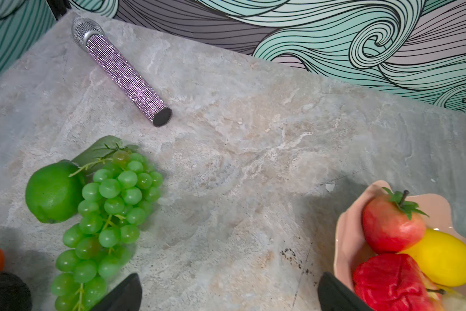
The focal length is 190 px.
With a dark bar growing down from the image's top, would the wrinkled yellow fruit near column 443, row 256 stay uncovered longer than the green fruit near column 53, row 197? Yes.
Scanning the image left to right, which of the wrinkled yellow fruit near column 443, row 256 or the green fruit near column 53, row 197 would the arm reach last? The wrinkled yellow fruit.
If a waterline drawn on the image rose steadily from its bottom edge, which of the green fruit near column 53, row 197 or the wrinkled yellow fruit near column 443, row 256 would it reach first? The wrinkled yellow fruit.
If motion from the wrinkled yellow fruit near column 443, row 256's position to the green fruit near column 53, row 197's position continued one more equal step, would it end up to the left or right of the green fruit near column 53, row 197? Left.
